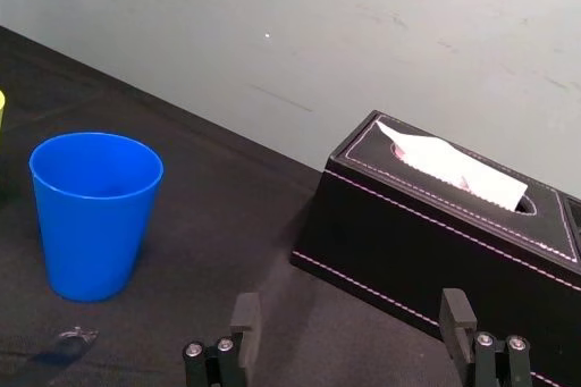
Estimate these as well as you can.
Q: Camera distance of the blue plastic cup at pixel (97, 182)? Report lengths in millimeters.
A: 268mm
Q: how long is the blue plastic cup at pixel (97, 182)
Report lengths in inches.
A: 3.7in
